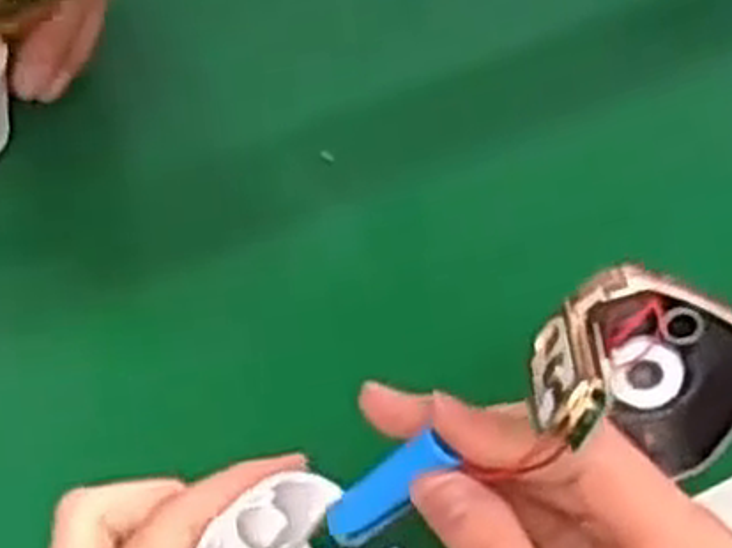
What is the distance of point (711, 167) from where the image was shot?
4.347ft

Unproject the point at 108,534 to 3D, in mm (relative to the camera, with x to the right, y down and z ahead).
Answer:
(-72, 73, 394)

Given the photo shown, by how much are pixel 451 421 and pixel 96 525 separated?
0.11 meters

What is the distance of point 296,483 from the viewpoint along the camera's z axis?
0.39 m

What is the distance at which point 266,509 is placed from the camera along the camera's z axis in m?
0.38

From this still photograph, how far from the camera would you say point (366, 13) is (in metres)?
0.77

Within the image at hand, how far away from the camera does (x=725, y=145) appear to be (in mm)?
1311

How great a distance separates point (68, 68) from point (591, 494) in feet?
0.98

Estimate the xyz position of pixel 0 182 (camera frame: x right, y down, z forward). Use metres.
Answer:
(-0.151, -0.038, 0.572)

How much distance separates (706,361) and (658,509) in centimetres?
4.0

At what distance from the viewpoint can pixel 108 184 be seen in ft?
2.01

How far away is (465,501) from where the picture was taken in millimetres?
351

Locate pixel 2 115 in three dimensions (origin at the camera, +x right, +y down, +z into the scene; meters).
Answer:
(-0.152, -0.066, 0.575)

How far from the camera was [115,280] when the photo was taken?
604 millimetres

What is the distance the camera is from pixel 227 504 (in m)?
0.38

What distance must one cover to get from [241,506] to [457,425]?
0.221 ft
